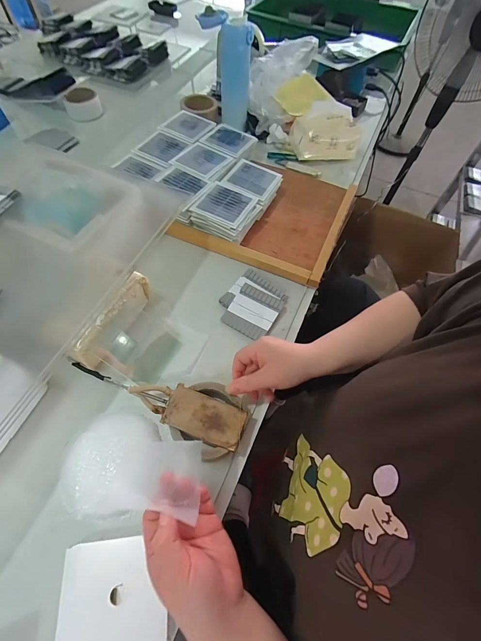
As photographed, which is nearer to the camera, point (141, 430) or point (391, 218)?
point (141, 430)

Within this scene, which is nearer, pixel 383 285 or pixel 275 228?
pixel 275 228

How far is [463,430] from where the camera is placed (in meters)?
0.205

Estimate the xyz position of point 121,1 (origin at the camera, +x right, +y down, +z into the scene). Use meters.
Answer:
(-0.538, -1.447, 1.351)

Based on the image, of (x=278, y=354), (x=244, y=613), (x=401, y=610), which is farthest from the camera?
(x=278, y=354)

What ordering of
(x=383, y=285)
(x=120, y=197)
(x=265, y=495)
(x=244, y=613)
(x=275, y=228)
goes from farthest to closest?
(x=383, y=285)
(x=265, y=495)
(x=275, y=228)
(x=120, y=197)
(x=244, y=613)

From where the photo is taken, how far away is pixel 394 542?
0.700ft

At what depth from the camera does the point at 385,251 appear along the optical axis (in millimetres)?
1153

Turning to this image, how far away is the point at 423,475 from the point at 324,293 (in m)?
0.388

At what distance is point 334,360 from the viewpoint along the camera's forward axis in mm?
372

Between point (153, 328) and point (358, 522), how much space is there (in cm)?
34.9

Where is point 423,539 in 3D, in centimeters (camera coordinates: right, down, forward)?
(12.3, 14.8, 20.1)

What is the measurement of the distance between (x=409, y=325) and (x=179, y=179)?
48.8 cm

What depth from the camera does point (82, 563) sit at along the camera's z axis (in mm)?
320

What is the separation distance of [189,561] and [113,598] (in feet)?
0.421

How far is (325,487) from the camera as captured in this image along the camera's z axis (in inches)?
11.14

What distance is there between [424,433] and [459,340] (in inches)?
3.32

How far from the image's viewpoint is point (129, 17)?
138.4 cm

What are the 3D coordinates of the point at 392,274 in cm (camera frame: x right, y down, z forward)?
(60.7, -18.5, 118.7)

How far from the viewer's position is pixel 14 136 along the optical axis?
81.0cm

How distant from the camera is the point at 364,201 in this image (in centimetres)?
104.7

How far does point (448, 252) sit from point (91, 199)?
1.200 m

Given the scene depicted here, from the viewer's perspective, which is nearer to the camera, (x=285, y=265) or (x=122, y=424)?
(x=122, y=424)
